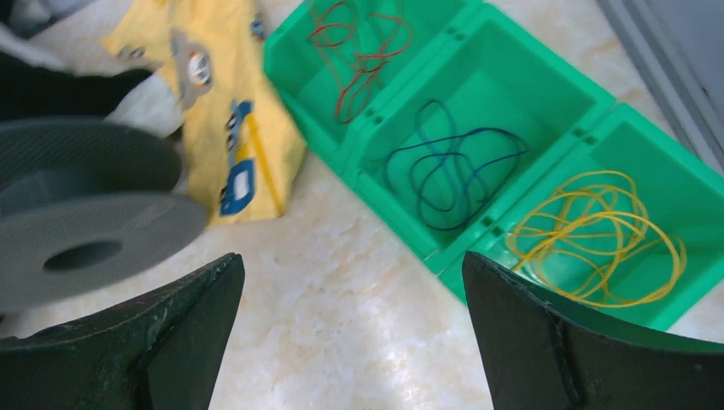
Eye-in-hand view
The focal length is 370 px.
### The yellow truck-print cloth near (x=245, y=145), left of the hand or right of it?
left

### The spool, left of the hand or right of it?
left

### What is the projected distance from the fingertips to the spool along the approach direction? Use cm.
8.2cm

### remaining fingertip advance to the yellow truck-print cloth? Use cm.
17.9cm

